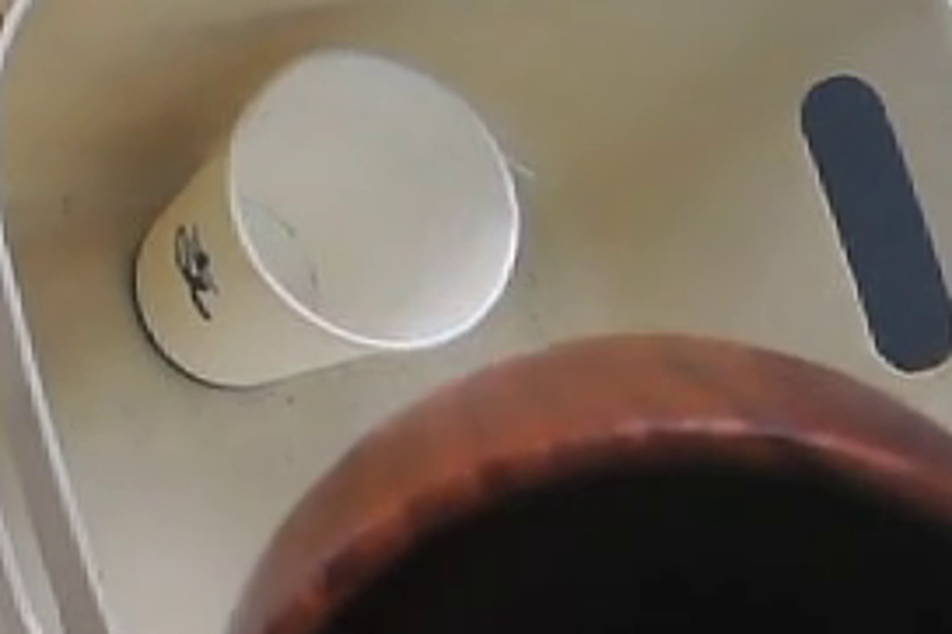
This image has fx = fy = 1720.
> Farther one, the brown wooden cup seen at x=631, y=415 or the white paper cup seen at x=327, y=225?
white paper cup
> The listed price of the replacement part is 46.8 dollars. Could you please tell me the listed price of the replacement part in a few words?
46.8 dollars
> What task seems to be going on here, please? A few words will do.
Possibly handling items in a container
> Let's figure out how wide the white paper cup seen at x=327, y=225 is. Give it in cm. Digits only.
6.8
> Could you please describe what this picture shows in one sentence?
A white cup with a small dark marking on its side sits in a beige container, with a reddish-brown, dark-centred object in the foreground.
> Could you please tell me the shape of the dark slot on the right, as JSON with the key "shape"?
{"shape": "elongated with rounded ends"}
